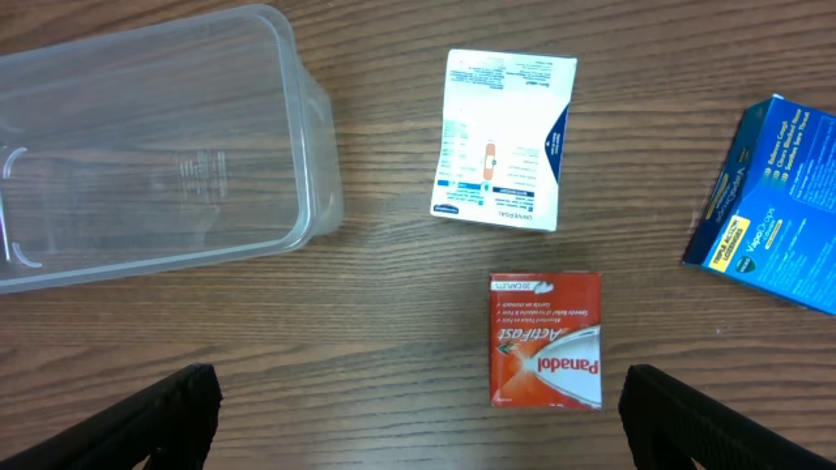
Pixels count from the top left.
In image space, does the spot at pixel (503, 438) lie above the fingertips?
No.

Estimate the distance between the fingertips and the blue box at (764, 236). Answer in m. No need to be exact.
Something like 0.27 meters.

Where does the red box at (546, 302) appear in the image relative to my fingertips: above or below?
The red box at (546, 302) appears above the fingertips in the image.

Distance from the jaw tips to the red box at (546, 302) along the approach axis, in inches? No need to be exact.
6 inches forward.

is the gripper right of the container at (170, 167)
yes

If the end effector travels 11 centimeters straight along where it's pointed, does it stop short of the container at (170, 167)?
yes

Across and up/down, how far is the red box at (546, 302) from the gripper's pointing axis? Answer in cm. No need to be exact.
You'd move 8 centimeters to the right and 8 centimeters down.

